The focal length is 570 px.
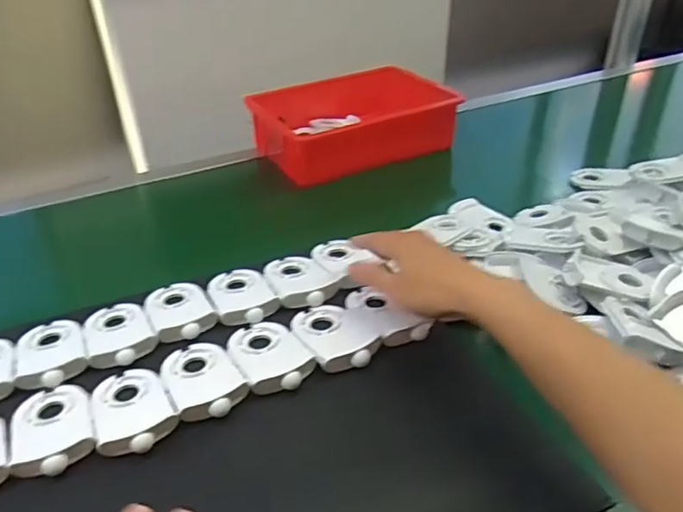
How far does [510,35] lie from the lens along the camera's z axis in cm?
154.4

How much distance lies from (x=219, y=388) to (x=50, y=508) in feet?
0.465

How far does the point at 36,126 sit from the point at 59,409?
133.5 cm

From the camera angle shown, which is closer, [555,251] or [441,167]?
[555,251]

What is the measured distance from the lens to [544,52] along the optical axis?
1.496 m

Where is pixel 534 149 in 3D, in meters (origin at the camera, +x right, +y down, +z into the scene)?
(0.528, -0.294, 1.613)

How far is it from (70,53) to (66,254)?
985 millimetres

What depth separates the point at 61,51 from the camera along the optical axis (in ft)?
5.134

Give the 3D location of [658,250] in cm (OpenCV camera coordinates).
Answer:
(33.6, -0.6, 63.4)

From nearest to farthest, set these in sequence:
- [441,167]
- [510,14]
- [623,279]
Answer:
[623,279]
[441,167]
[510,14]

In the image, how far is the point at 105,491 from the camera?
38.6 cm

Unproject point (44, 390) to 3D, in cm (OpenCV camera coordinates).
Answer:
(-24.5, 11.1, 44.9)

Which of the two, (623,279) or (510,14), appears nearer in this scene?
(623,279)

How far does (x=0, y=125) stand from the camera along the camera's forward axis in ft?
4.747

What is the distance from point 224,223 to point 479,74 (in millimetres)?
1002

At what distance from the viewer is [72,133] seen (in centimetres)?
158.4

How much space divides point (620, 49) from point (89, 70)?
1402mm

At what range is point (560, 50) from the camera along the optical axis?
1.458 meters

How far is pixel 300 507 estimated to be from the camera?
1.273 feet

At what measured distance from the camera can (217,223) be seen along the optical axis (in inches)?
38.65

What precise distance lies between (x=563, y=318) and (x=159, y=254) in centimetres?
74.5

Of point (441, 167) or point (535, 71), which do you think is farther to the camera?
point (535, 71)

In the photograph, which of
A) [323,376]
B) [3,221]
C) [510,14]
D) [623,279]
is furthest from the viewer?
[510,14]
